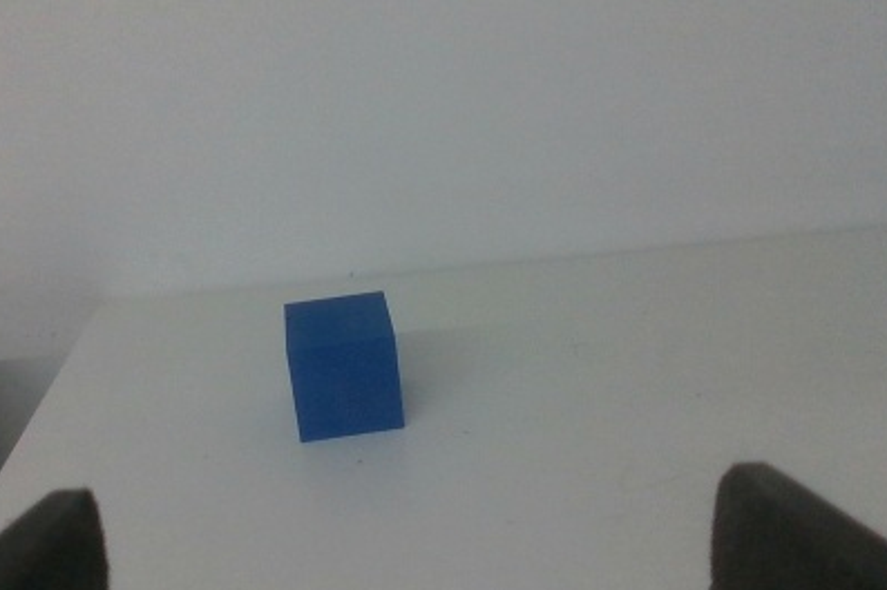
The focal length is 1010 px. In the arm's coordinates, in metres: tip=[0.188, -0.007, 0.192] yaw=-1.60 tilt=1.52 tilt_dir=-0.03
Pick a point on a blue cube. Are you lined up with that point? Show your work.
Blue cube: pixel (340, 327)
Spot straight below the gripper: below the image
Offset right in the image ~ -0.034 m
Offset up in the image ~ 0.340 m
Image right, in the arm's axes = (cos(yaw), sin(yaw)) = (cos(-1.60), sin(-1.60)) = (-0.029, -1.000)
Image up, in the arm's axes = (-sin(yaw), cos(yaw)) = (1.000, -0.029)
Move = offset right * image right + offset up * image up = -0.034 * (-0.029, -1.000) + 0.340 * (1.000, -0.029) = (0.341, 0.024) m
Goal = tip + move = (0.188, -0.007) + (0.341, 0.024) = (0.529, 0.017) m
Length of the move = sqrt(0.341**2 + 0.024**2) = 0.342 m
Lined up (within 0.02 m)? 0.342 >= 0.02, so no
